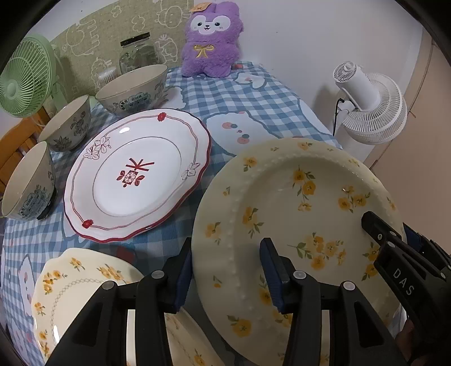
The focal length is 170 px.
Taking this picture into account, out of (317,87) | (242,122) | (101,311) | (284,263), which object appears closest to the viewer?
(101,311)

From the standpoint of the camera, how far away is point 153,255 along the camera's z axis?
5.26 inches

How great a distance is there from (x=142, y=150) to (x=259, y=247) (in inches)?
6.82

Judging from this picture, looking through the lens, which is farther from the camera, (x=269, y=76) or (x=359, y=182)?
(x=269, y=76)

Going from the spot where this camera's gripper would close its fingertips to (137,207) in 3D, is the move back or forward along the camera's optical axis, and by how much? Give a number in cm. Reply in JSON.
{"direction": "forward", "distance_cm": 2.1}

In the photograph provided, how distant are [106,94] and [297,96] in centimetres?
33.8

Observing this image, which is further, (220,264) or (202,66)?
(202,66)

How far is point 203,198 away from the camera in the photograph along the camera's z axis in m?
0.12

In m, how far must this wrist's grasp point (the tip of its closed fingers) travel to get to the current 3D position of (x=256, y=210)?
0.03

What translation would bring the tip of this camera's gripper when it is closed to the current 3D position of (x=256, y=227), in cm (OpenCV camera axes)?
(2.3, -1.1, 0.3)

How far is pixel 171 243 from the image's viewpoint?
0.14m

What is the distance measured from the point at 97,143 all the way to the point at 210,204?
0.18m

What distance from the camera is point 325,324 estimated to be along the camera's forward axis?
8.7cm

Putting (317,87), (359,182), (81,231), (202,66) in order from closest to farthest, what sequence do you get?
1. (81,231)
2. (359,182)
3. (202,66)
4. (317,87)

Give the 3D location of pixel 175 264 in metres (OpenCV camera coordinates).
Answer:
(-0.028, 0.037, 0.087)

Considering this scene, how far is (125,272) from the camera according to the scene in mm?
94

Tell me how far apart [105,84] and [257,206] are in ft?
1.53

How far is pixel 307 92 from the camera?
0.52m

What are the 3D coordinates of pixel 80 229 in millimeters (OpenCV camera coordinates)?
(-129, 29, 110)

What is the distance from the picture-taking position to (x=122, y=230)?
114 millimetres

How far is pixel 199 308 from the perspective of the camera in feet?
0.37

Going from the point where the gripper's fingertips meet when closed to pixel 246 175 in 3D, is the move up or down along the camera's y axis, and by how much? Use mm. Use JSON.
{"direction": "up", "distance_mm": 51}

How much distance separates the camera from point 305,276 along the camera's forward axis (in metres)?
0.07

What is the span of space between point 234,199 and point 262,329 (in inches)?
3.50

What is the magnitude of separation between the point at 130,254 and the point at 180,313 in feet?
0.26

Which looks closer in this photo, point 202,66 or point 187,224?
point 187,224

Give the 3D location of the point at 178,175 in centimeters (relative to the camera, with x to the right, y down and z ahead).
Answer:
(-4.8, -2.2, 16.5)
